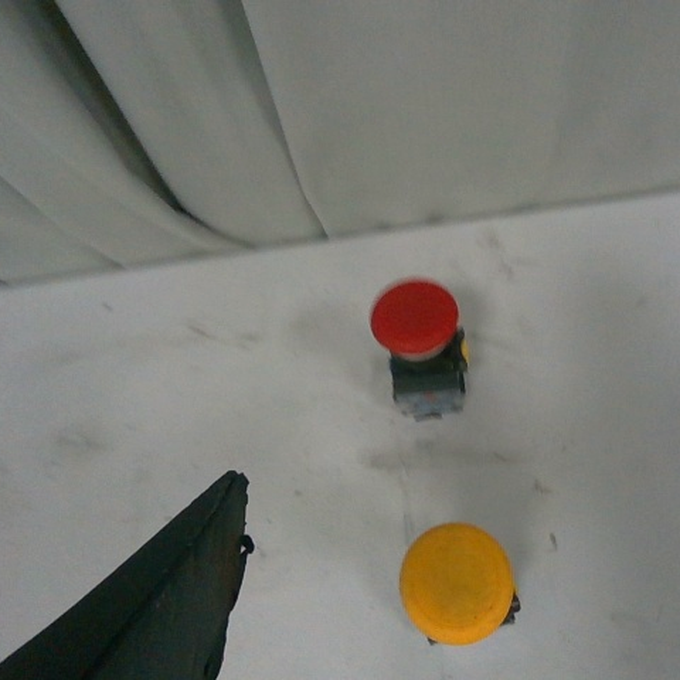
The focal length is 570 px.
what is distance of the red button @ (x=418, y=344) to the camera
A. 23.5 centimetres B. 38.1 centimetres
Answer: A
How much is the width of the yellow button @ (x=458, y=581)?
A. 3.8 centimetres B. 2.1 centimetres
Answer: A
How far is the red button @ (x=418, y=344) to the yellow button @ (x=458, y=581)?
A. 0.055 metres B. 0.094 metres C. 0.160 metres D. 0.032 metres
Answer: B
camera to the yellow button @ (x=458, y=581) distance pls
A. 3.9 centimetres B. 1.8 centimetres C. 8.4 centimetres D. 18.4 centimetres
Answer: D
